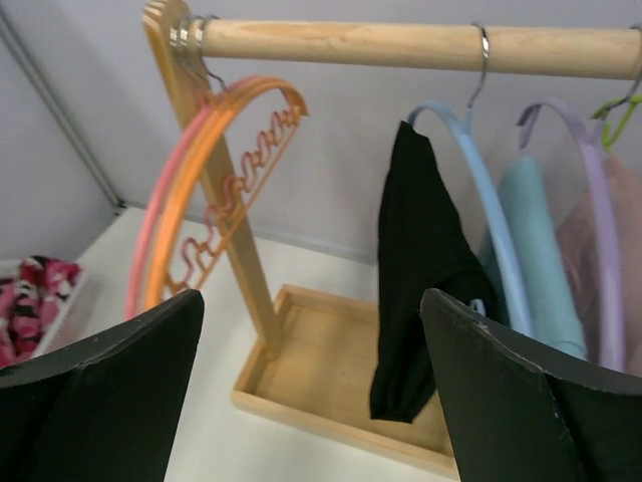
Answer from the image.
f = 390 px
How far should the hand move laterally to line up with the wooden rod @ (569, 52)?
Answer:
right: 15.6 centimetres
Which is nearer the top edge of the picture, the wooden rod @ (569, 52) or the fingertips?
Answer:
the wooden rod @ (569, 52)
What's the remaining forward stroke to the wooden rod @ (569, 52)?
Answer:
approx. 16.2 centimetres
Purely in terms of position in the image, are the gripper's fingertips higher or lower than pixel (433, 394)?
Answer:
higher
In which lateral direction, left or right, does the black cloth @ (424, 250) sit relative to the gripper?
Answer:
right
